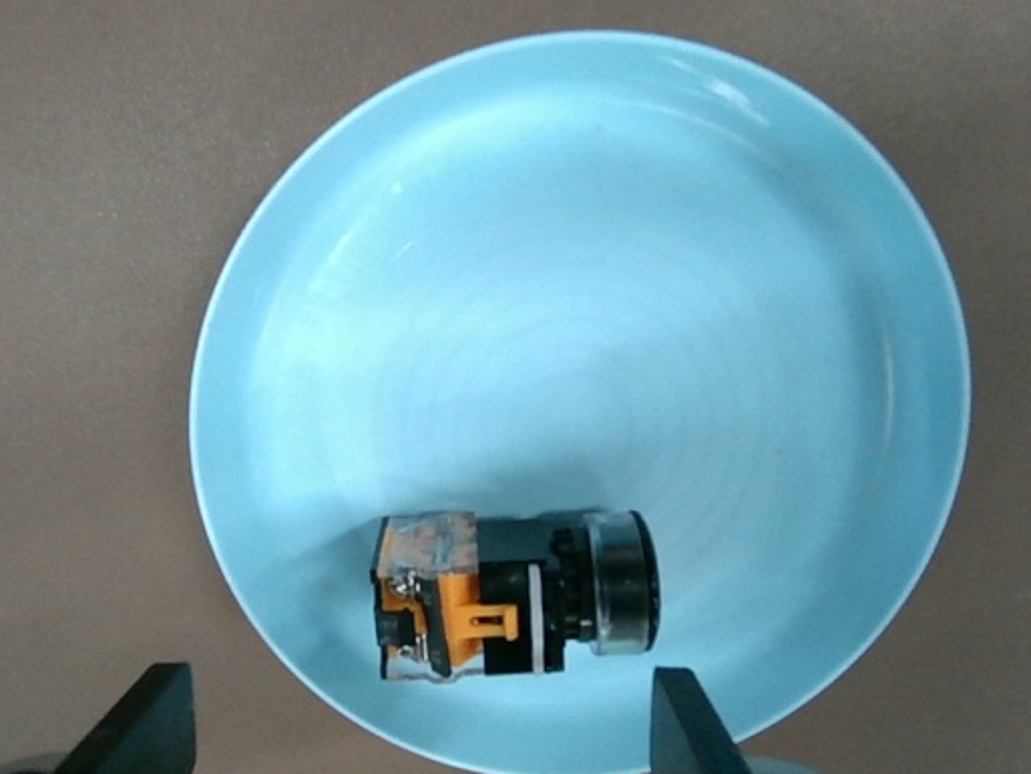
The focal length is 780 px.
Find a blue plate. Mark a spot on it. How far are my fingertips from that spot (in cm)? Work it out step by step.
Where the fingertips would meet: at (421, 709), depth ≈ 16.4 cm
Blue plate: at (666, 226), depth ≈ 19.0 cm
Ahead = object depth - fingertip depth = 19.0 - 16.4 = 2.6 cm
Right of the fingertips ≈ 5.8 cm
Down from the fingertips ≈ -10.8 cm
Total distance = √(ahead² + right² + down²) = √(2.6² + 5.8² + (-10.8)²) = 12.5 cm
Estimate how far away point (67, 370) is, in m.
0.199
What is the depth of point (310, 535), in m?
0.205
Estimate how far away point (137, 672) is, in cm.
22.2
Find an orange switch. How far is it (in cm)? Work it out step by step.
Position in the image: (515, 596)
Opposite edges: (374, 603), (659, 578)
Apparent size = √((659 - 374)² + (603 - 578)²) = 286 px
Real size ≈ 6.7 cm
Depth = focal length · real size / apparent size = 780 · 6.7 / 286 = 18.3 cm
